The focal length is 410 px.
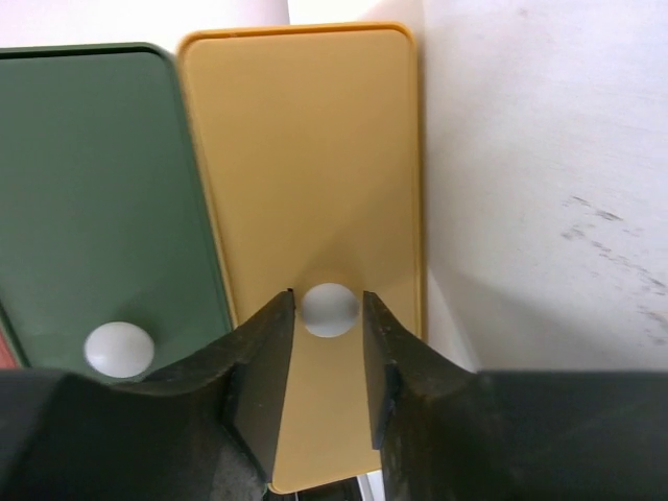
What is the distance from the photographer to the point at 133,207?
12.5 cm

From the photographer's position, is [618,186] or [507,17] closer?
[618,186]

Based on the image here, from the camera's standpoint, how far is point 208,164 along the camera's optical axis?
0.405 feet

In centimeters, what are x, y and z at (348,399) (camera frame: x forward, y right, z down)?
(17.0, 0.2, 6.3)

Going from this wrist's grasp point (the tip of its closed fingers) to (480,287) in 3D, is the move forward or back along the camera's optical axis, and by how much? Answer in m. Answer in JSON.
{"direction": "back", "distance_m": 0.033}

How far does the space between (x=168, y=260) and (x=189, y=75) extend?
0.057 metres

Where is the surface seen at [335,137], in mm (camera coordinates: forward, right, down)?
(128, -2, -34)

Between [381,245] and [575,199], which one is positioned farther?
[381,245]

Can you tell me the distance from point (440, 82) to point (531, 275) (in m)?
0.064

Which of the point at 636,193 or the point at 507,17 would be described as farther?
the point at 507,17

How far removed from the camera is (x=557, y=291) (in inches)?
3.23

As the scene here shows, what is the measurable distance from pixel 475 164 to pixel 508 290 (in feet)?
0.112

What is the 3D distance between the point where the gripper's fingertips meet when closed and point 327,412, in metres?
0.054

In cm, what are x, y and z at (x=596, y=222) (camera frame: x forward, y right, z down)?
(6.9, 4.3, -0.4)

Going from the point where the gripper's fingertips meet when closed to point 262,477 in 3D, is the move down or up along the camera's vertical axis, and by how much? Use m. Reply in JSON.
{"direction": "down", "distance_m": 0.037}

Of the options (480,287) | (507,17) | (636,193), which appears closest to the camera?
(636,193)

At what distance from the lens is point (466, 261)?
122 mm

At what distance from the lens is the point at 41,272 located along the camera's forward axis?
12.6cm

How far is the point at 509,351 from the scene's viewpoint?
4.10 inches

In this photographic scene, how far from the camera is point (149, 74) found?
113mm

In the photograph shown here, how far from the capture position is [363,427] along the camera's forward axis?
177 mm

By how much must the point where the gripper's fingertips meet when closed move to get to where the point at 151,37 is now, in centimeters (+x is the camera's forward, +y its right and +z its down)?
(40.3, -25.5, -30.6)

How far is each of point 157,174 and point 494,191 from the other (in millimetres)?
96

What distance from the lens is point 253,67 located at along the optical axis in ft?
0.383

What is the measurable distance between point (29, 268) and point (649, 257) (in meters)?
0.157

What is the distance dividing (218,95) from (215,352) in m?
0.073

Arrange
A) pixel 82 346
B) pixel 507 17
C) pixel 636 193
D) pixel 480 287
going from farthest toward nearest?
pixel 82 346
pixel 480 287
pixel 507 17
pixel 636 193
